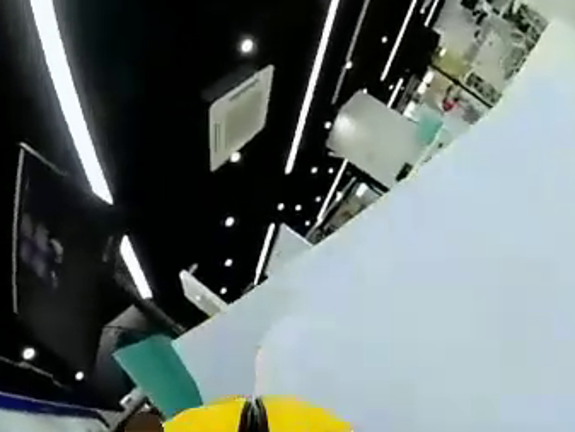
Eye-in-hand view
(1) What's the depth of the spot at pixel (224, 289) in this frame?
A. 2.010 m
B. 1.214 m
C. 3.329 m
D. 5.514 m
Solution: D
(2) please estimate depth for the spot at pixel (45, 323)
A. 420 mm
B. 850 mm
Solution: B
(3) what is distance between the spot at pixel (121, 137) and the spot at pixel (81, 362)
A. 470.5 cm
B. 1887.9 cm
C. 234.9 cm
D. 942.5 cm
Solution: C
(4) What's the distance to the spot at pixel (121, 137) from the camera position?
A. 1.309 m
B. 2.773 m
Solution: B
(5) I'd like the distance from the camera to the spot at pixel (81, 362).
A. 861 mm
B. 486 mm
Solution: A
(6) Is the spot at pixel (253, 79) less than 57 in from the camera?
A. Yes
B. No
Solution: B
